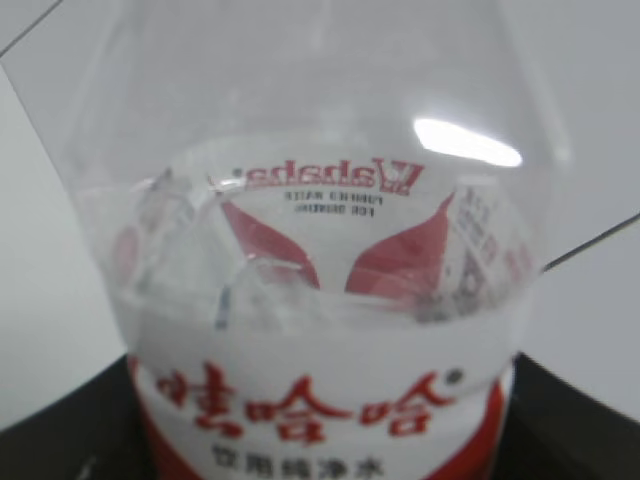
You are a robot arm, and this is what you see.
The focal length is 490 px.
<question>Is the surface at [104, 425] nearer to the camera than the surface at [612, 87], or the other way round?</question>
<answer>surface at [104, 425]</answer>
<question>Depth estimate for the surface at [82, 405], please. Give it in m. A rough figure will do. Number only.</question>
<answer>0.07</answer>
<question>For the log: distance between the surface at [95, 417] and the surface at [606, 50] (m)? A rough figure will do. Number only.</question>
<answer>0.31</answer>
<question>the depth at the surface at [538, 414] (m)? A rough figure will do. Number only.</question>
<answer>0.07</answer>
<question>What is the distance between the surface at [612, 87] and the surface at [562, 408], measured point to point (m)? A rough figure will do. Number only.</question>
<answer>0.27</answer>
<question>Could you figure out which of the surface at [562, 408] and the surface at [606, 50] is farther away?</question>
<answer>surface at [606, 50]</answer>
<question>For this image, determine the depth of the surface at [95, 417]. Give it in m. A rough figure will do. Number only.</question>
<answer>0.07</answer>
